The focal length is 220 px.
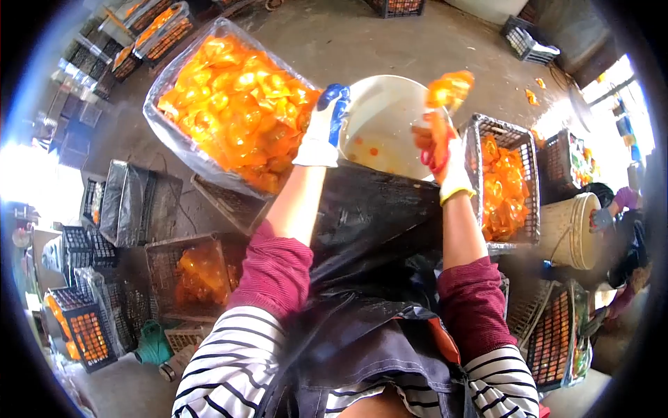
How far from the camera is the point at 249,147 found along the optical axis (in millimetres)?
503

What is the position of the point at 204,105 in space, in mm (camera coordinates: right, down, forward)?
(-320, -238, 411)

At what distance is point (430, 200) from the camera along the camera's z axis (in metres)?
0.367

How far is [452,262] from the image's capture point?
0.300 metres

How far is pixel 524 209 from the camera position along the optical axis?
56.4 centimetres

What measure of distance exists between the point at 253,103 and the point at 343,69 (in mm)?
658

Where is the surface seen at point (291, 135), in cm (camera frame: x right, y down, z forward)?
(-11.0, -17.0, 51.3)

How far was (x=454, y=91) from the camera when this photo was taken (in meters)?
0.326

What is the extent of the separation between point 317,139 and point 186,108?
36.4cm

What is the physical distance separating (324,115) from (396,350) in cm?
33.8

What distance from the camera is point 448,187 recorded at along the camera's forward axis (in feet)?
1.072

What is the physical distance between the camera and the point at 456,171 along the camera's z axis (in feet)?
1.065

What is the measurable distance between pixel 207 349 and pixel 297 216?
0.224 m

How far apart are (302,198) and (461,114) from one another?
3.402ft

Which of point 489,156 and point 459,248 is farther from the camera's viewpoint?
point 489,156

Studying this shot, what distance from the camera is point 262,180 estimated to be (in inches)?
21.10

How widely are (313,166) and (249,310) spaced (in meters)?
0.230

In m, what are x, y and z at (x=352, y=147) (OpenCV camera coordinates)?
(0.065, -0.211, 0.794)

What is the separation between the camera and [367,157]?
812mm
